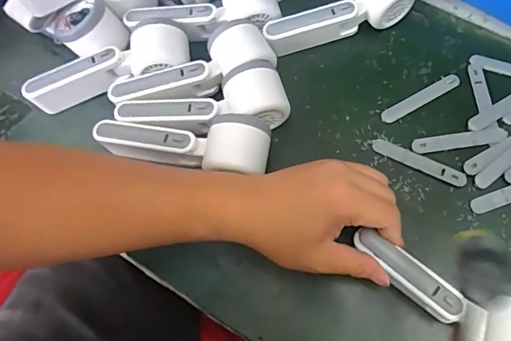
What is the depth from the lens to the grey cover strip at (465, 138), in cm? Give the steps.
Edges: (413, 149), (507, 131)
Actual size across the view ≈ 9.7 cm
Size in pixels = √((507 - 413)² + (149 - 131)²) = 96 px
Focal length ≈ 440 px
Depth = focal length · actual size / size in pixels = 440 · 9.7 / 96 = 44.5 cm
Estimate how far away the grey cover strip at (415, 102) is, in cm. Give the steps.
Edges: (381, 121), (459, 77)
Actual size across the view ≈ 9.5 cm
Size in pixels = √((459 - 381)² + (121 - 77)²) = 90 px
Depth = focal length · actual size / size in pixels = 440 · 9.5 / 90 = 46.4 cm
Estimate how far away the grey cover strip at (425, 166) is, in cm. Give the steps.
Edges: (371, 142), (466, 183)
Actual size across the view ≈ 10.4 cm
Size in pixels = √((466 - 371)² + (183 - 142)²) = 103 px
Depth = focal length · actual size / size in pixels = 440 · 10.4 / 103 = 44.4 cm
